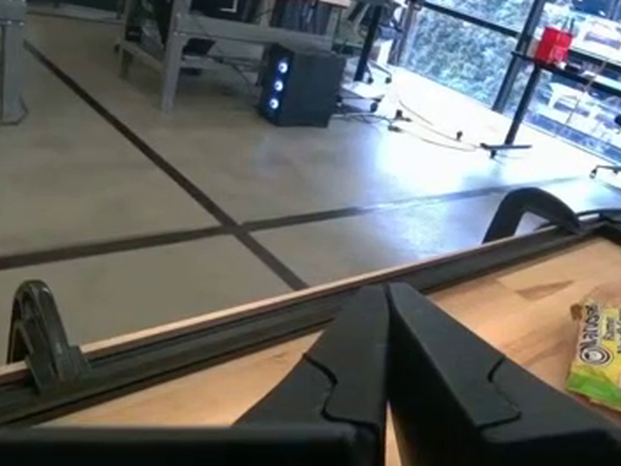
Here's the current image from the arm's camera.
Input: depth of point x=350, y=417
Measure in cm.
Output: 6.0 cm
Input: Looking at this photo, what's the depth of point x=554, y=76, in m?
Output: 4.226 m
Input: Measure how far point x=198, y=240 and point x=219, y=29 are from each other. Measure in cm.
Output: 174.6 cm
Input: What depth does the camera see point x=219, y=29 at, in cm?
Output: 345.9 cm
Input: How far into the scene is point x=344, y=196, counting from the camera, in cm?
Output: 301.6 cm
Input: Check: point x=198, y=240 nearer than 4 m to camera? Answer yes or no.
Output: yes
